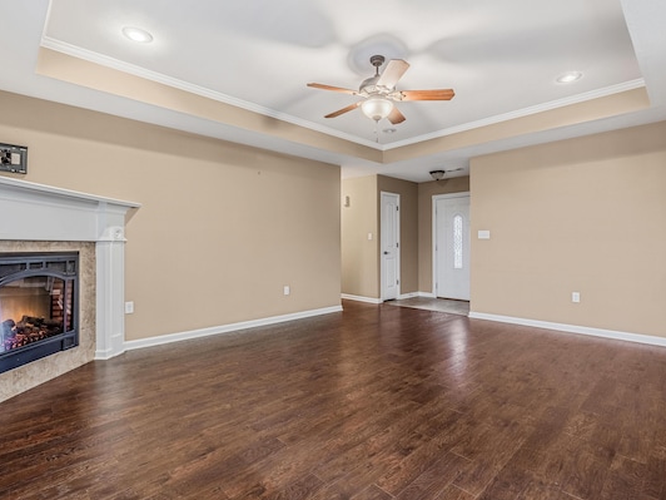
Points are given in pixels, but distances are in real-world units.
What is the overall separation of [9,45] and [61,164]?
1114 millimetres

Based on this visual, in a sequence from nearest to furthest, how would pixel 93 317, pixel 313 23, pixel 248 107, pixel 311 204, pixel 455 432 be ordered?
1. pixel 455 432
2. pixel 313 23
3. pixel 93 317
4. pixel 248 107
5. pixel 311 204

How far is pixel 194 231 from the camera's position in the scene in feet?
14.0

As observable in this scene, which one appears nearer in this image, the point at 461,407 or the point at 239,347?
the point at 461,407

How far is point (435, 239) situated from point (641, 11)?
5.44 metres

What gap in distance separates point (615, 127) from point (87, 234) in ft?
18.6

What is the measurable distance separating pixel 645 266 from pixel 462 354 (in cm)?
241

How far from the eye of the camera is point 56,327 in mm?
3058

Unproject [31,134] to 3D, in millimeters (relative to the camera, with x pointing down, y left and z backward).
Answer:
(-1038, 2708, -3260)

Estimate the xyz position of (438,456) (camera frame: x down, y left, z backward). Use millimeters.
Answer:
(1079, -554, -1875)

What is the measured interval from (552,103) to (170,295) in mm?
4832

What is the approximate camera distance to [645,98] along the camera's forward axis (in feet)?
11.3

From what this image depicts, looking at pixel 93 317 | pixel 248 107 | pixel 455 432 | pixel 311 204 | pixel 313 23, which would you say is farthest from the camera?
pixel 311 204

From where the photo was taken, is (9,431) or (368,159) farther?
(368,159)

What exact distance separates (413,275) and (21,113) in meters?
6.46

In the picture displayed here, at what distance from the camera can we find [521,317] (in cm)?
493

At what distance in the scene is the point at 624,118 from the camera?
3.75 m

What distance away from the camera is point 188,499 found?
157 centimetres

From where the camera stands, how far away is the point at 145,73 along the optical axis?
11.0 ft

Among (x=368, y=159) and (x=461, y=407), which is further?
(x=368, y=159)

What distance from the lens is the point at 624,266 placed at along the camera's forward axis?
4.13 m

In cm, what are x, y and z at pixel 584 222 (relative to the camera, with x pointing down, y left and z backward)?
(-34, -311, -440)

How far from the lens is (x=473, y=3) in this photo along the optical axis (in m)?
2.38
